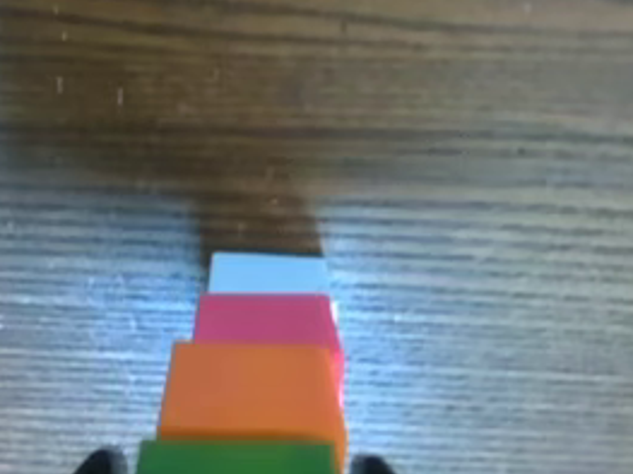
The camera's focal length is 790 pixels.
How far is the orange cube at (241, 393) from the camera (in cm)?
11.5
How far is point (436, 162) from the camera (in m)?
0.175
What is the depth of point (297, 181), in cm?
17.7
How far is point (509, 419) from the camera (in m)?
0.196
